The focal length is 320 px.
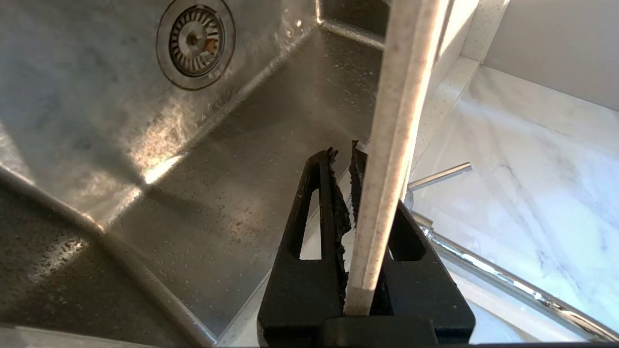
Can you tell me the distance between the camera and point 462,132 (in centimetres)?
54.5

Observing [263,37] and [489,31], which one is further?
[489,31]

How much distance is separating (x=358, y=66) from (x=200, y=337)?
1.417 feet

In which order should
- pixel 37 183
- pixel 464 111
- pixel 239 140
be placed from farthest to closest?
1. pixel 464 111
2. pixel 239 140
3. pixel 37 183

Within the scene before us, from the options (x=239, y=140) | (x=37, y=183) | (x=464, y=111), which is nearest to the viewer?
(x=37, y=183)

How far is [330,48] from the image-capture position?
0.535 meters

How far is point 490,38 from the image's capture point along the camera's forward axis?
57.8 centimetres

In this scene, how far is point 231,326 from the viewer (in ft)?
1.106

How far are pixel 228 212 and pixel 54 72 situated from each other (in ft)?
0.720

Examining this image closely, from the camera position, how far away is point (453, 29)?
488 millimetres

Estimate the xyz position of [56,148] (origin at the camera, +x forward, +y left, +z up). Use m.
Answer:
(0.306, 0.241, 0.025)

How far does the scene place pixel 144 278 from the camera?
35.8cm

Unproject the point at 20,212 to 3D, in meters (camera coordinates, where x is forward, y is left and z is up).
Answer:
(0.293, 0.264, -0.035)

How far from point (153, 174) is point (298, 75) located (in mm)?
258

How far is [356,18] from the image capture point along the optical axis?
20.56 inches

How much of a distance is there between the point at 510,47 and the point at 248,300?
607mm

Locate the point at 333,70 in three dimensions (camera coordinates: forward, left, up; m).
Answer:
(0.513, -0.038, 0.165)

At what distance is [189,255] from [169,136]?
15.3 cm

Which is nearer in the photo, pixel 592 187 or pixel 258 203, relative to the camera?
pixel 258 203

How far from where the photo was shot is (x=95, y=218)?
0.370m

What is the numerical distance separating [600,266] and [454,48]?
390mm

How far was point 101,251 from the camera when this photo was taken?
36.3cm

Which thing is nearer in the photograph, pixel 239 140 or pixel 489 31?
pixel 239 140
